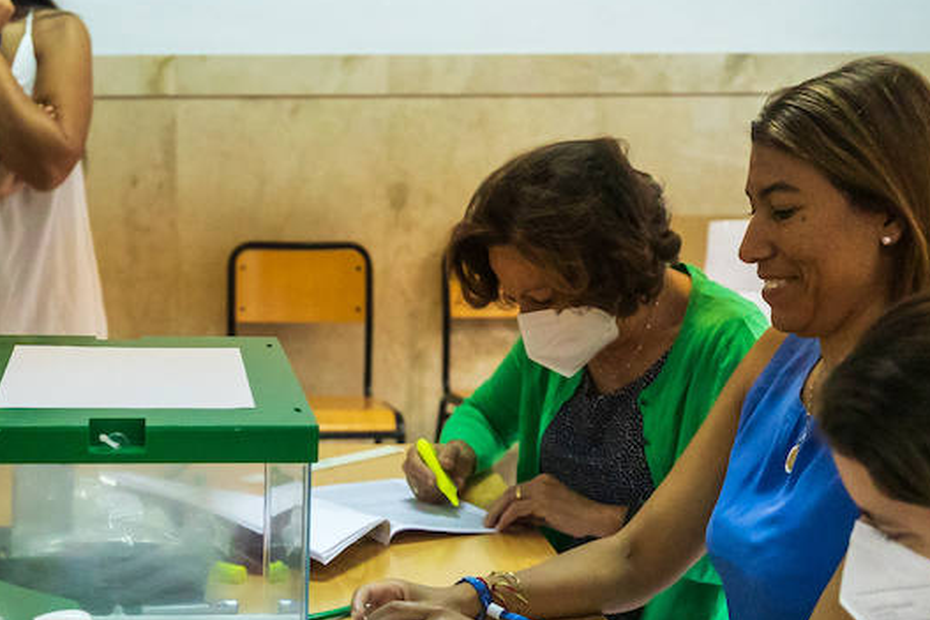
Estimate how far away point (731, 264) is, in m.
5.059
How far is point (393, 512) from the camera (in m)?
2.779
